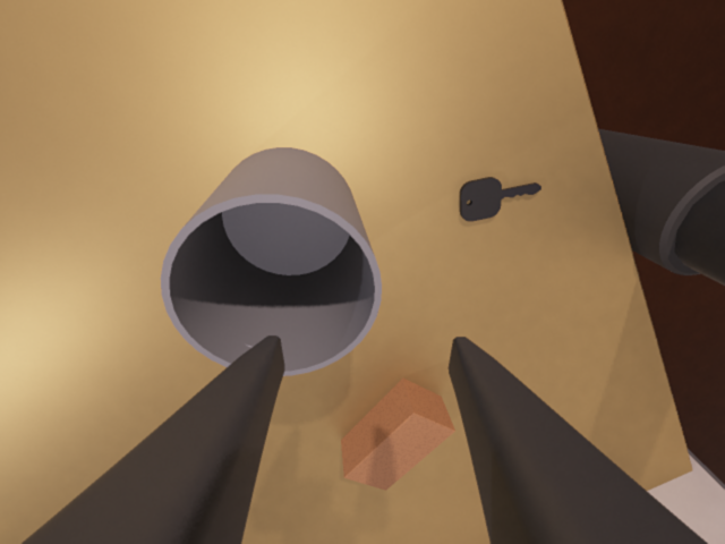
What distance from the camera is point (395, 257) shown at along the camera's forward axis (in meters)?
0.249

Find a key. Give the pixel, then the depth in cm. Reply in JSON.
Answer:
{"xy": [488, 197], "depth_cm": 23.2}

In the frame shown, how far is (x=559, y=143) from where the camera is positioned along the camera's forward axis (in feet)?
0.733

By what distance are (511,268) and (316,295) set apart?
0.506ft

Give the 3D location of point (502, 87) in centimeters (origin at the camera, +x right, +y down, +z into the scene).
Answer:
(8.2, -10.8, 20.3)

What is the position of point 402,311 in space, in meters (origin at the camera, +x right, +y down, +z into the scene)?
(0.032, 0.031, 0.273)

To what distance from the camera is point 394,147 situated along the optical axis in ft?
0.694

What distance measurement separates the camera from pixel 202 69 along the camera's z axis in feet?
0.589

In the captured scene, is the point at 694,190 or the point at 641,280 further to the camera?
the point at 641,280

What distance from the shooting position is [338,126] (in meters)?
0.201

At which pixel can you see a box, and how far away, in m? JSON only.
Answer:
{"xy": [395, 435], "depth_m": 0.287}

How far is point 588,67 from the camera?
2.589 ft

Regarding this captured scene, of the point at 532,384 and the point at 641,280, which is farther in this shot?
the point at 641,280

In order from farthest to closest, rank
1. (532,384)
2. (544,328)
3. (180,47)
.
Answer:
(532,384) > (544,328) > (180,47)

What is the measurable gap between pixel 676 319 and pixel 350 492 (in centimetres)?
142.7

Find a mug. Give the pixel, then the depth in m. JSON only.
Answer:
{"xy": [274, 264], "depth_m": 0.235}

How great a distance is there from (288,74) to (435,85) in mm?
83

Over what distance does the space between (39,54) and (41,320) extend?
0.167m

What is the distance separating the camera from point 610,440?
40.6 cm

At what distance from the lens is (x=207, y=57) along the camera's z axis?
0.177 meters
